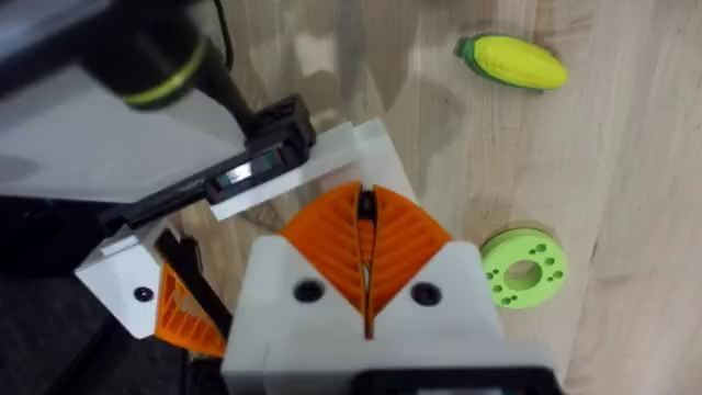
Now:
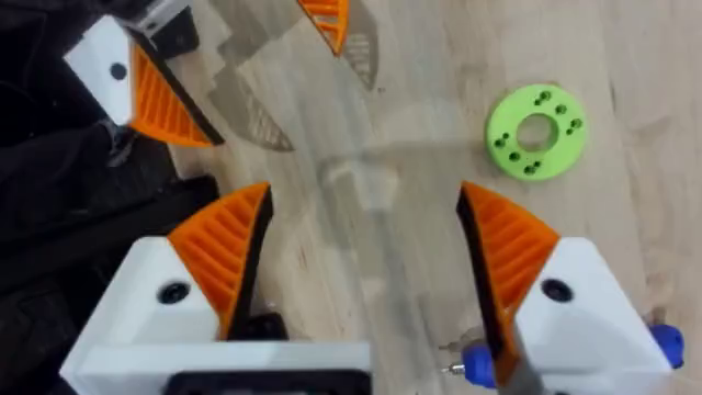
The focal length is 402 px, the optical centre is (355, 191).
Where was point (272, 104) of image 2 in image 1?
hidden
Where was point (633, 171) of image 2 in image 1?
[586, 307]
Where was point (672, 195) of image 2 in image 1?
[608, 328]
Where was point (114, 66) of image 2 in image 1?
[140, 290]
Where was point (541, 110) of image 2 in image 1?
[533, 258]
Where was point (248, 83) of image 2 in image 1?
hidden
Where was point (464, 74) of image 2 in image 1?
[474, 204]
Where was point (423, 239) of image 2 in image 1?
hidden
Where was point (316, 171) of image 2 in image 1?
hidden
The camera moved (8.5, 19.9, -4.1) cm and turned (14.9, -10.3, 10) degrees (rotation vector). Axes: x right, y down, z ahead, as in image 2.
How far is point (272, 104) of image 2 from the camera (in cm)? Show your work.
Same point in image 1: hidden, so can't triangulate
Depth ≈ 42.1 cm
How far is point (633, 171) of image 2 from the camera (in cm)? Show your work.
Same point in image 1: (586, 307)
Lens distortion: small
Corrected for the turn = (586, 307) rotated by (-14.9, 10.3, -10) degrees = (764, 397)
Parallax in y = 397 − 171 = 226 px
Pixels from centre = 397 − 191 = 206 px
Depth = (focal length × move down − pixels from centre × move ahead) / parallax = (402 × 19.9 − 206 × (-4.1)) / 226 = (7999.8 − (-844.6)) / 226 = 8844.4 / 226 = 39.1 cm
